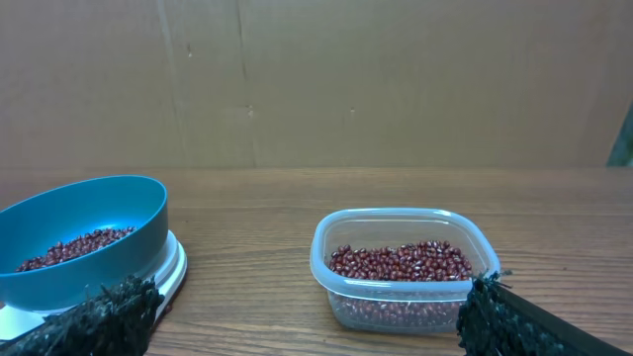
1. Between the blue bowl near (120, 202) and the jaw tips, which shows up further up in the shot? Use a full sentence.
The blue bowl near (120, 202) is further up in the shot.
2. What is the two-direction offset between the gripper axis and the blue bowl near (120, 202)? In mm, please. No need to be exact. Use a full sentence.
Move the gripper 235 mm to the left and 116 mm down.
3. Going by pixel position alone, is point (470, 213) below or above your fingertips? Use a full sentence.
In the picture, point (470, 213) is above the fingertips.
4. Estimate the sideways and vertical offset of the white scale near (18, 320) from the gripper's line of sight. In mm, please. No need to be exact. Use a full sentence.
The alignment correction needed for the white scale in the gripper's own frame is 274 mm to the left and 173 mm down.
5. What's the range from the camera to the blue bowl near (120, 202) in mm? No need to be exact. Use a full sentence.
The distance from the camera to the blue bowl is 384 mm.
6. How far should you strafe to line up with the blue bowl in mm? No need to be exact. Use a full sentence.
The left/right gap between the gripper fingers and the blue bowl measures 235 mm to the left.
